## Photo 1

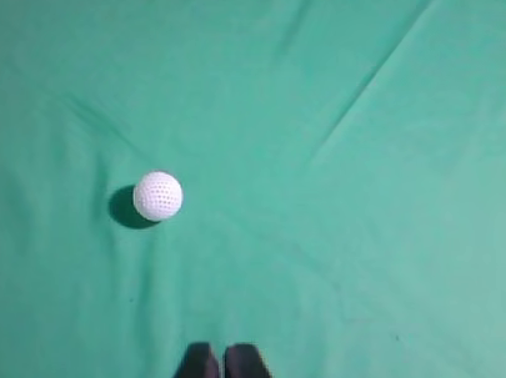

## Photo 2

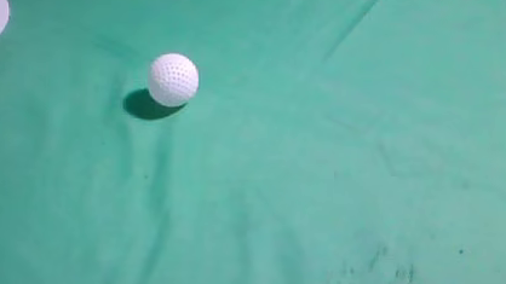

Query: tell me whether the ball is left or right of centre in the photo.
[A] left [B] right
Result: [A] left
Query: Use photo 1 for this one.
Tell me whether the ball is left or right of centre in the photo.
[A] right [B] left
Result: [B] left
